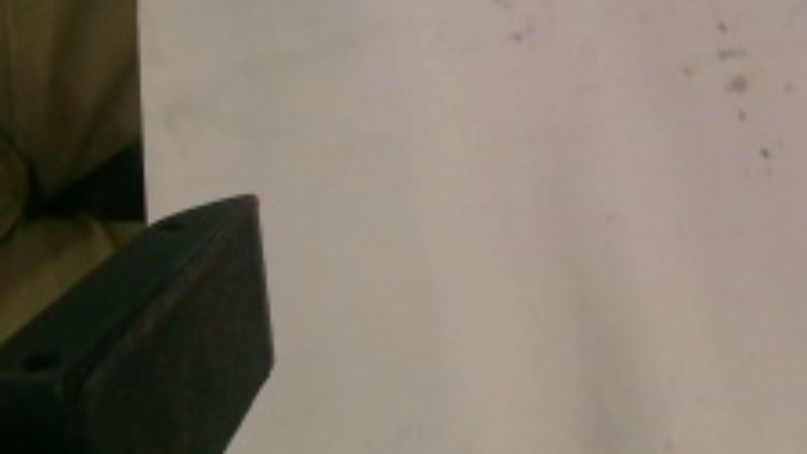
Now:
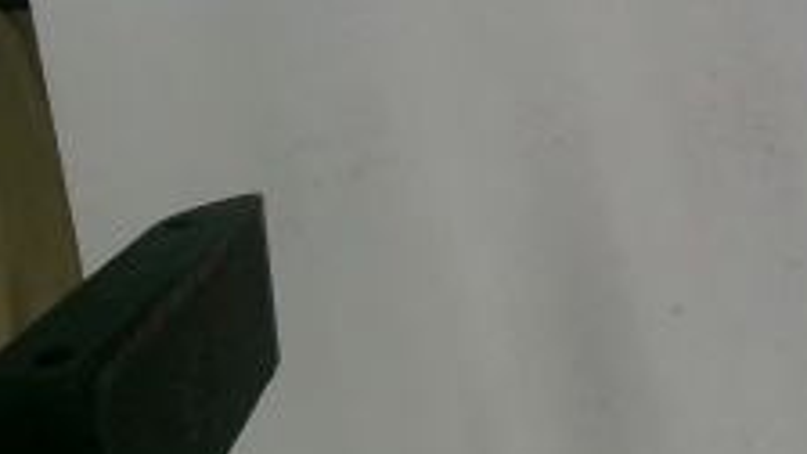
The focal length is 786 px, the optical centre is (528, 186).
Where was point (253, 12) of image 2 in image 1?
[364, 292]
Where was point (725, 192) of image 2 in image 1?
out of view
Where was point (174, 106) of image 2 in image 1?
[276, 382]
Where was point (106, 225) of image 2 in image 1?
out of view
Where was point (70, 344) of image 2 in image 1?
on the gripper
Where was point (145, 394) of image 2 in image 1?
on the gripper
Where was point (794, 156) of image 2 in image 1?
out of view
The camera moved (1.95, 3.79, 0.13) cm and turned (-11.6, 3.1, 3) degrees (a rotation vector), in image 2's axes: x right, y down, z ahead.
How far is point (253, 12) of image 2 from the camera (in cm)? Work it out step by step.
In image 1: (364, 292)
Lens distortion: small
Corrected for the turn = (364, 292) rotated by (11.6, -3.1, -3) degrees = (322, 142)
Disparity in y = 142 − 12 = 130 px
Pixels from centre = 142 − 186 = -44 px
Depth = (focal length × move down − pixels from centre × move ahead) / disparity = (786 × 3.79 − (-44) × 0.13) / 130 = (2978.94 − (-5.72)) / 130 = 2984.66 / 130 = 23.0 cm
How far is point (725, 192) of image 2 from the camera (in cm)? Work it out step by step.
In image 1: out of view, so can't triangulate
Depth by eye ≈ 22.5 cm
